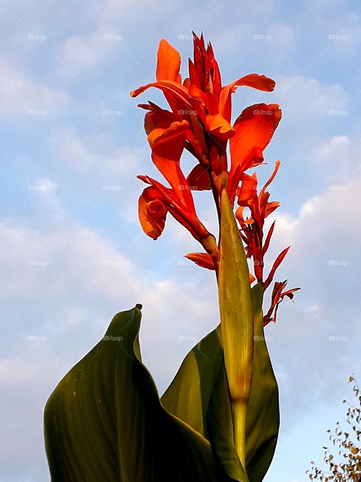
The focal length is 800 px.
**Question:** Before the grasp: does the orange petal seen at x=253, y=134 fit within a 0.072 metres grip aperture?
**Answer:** yes

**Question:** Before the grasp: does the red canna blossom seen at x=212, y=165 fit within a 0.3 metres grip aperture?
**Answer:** yes

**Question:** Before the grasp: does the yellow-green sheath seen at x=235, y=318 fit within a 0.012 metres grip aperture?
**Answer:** no

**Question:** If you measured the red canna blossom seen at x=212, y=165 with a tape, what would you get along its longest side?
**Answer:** 28 centimetres, roughly.

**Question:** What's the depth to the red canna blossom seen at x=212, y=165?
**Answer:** It's 73 centimetres away.

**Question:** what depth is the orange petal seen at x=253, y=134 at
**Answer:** That's 76 centimetres.

